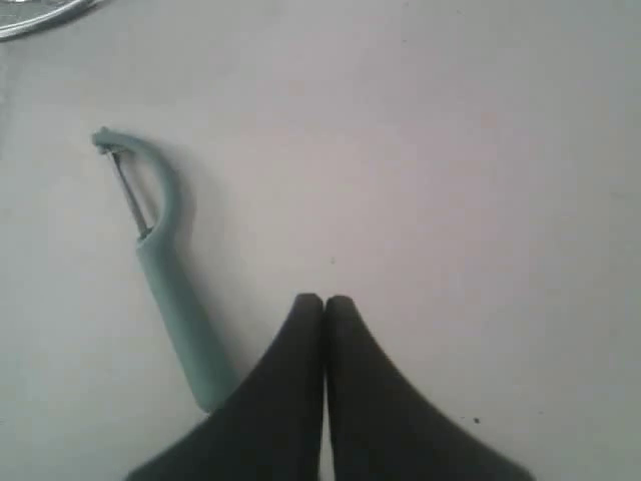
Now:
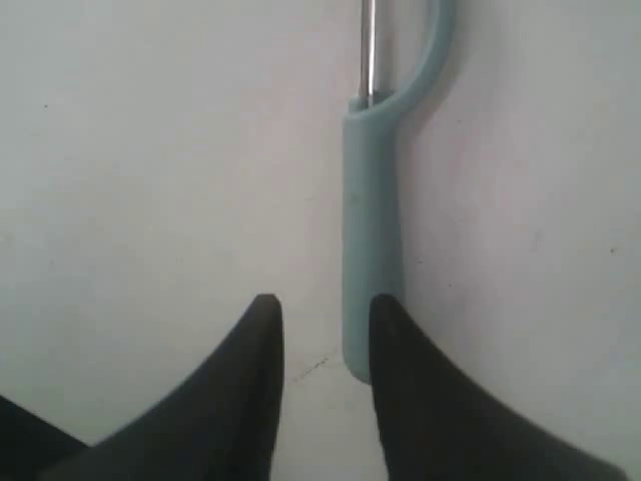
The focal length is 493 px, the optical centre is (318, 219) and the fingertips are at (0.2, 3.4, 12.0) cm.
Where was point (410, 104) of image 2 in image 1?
[169, 226]
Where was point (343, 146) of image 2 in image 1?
[142, 265]
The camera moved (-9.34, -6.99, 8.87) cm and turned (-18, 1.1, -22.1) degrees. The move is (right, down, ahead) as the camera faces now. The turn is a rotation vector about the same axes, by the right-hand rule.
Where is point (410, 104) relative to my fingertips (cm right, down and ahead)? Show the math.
In image 1: (169, 226)
Lens distortion: small
Corrected for the turn = (169, 226) rotated by (18, -1.1, 22.1) degrees = (189, 6)
Disparity in x = 189 − 410 = -221 px
Pixels from centre = 189 − 318 = -129 px
Depth = (focal length × move right − pixels from centre × move ahead) / disparity = (493 × (-9.34) − (-129) × 8.87) / (-221) = (-4604.62 − (-1144.23)) / (-221) = -3460.39 / (-221) = 15.7 cm
Right of the camera = (x − centre x) × depth / focal length = (410 − 318) × 15.7 / 493 = 2.9 cm
Down from the camera = (y − centre y) × depth / focal length = (104 − 219) × 15.7 / 493 = -3.7 cm
From the fingertips = (right, down, depth) − fingertips = (2.9, -3.7, 15.7) − (0.2, 3.4, 12.0) = (2.7, -7.1, 3.7) cm
Is that point where the fingertips would close? no
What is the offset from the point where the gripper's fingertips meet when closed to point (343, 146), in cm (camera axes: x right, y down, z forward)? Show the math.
In image 1: (142, 265)
Lens distortion: small
Corrected for the turn = (142, 265) rotated by (18, -1.1, 22.1) degrees = (150, 36)
Disparity in x = 150 − 343 = -193 px
Pixels from centre = 150 − 318 = -168 px
Depth = (focal length × move right − pixels from centre × move ahead) / disparity = (493 × (-9.34) − (-168) × 8.87) / (-193) = (-4604.62 − (-1490.16)) / (-193) = -3114.46 / (-193) = 16.1 cm
Right of the camera = (x − centre x) × depth / focal length = (343 − 318) × 16.1 / 493 = 0.8 cm
Down from the camera = (y − centre y) × depth / focal length = (146 − 219) × 16.1 / 493 = -2.4 cm
From the fingertips = (right, down, depth) − fingertips = (0.8, -2.4, 16.1) − (0.2, 3.4, 12.0) = (0.6, -5.8, 4.1) cm
Is that point where the fingertips would close? no
